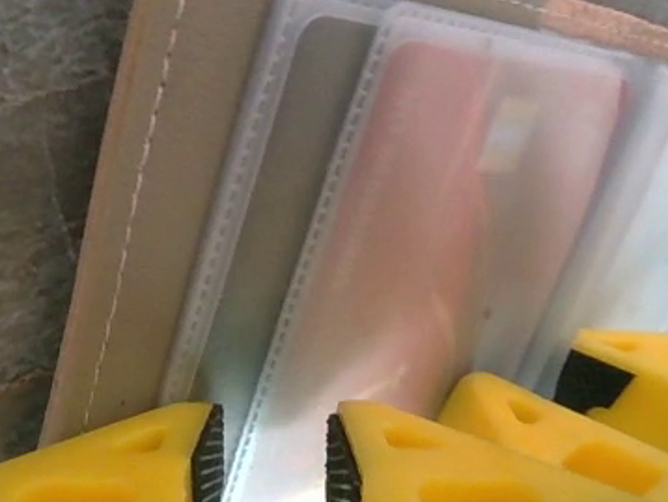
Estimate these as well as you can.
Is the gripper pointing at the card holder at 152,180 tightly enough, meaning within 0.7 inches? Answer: no
